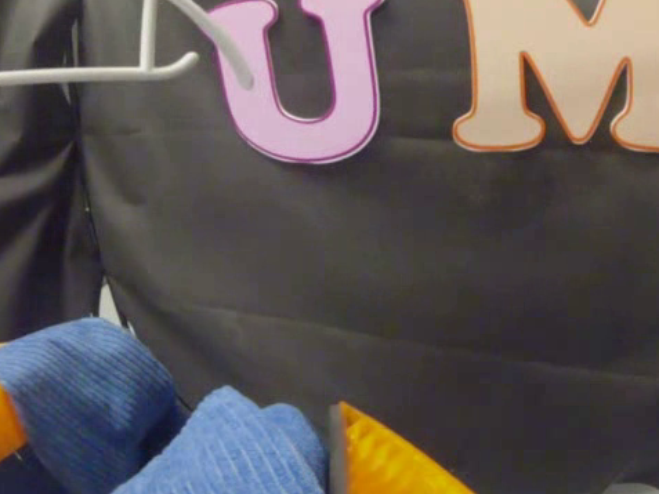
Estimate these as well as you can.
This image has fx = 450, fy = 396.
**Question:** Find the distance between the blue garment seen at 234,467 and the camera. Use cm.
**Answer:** Maybe 9.3 centimeters.

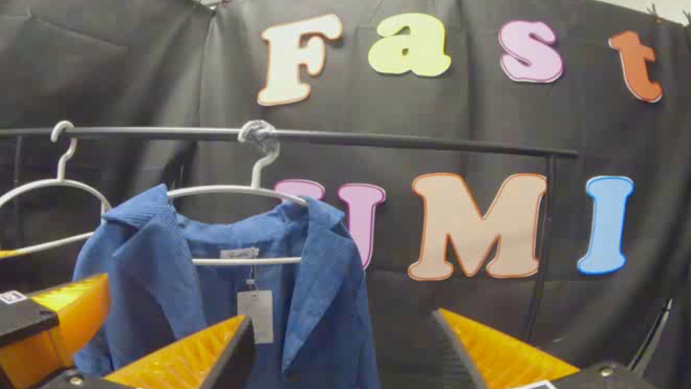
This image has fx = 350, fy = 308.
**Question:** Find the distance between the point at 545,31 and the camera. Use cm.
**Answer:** Maybe 75.0 centimeters.

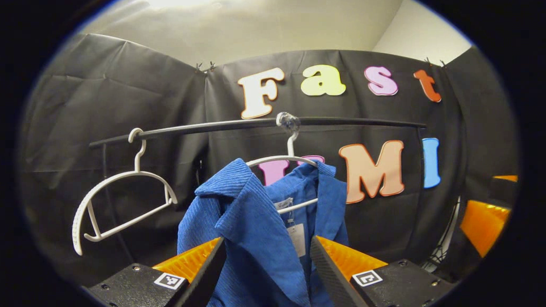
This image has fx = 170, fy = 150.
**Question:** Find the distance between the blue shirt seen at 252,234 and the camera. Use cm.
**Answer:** Maybe 16.3 centimeters.

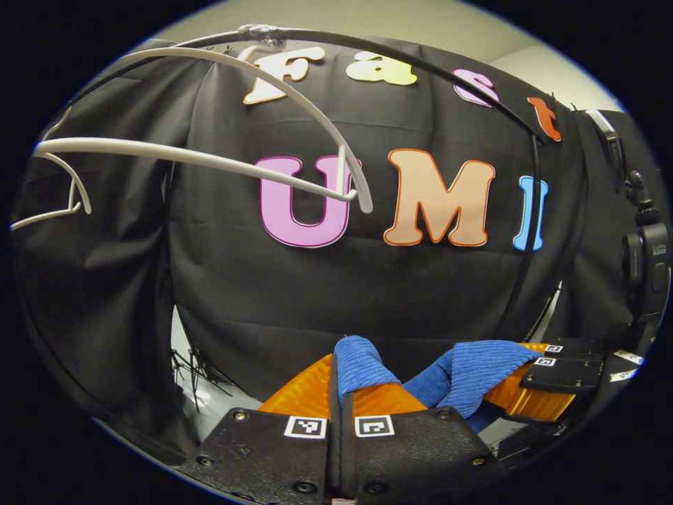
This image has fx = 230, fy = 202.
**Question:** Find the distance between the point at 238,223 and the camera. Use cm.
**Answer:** Maybe 61.9 centimeters.

